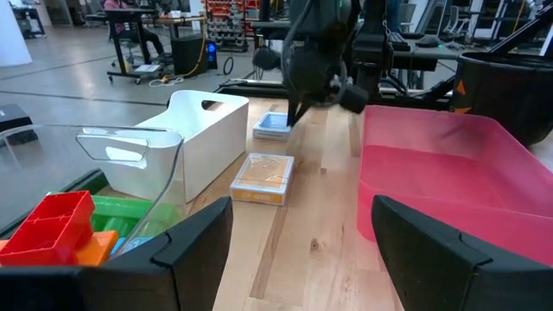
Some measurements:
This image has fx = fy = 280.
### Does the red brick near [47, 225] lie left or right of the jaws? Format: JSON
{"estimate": "left"}

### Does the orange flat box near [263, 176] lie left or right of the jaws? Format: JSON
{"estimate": "left"}

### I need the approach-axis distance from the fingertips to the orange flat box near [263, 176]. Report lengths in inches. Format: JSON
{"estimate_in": 9.0}

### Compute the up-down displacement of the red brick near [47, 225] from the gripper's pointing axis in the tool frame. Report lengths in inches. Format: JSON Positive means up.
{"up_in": -2.2}

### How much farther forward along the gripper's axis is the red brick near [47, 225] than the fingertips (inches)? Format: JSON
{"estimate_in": 2.8}

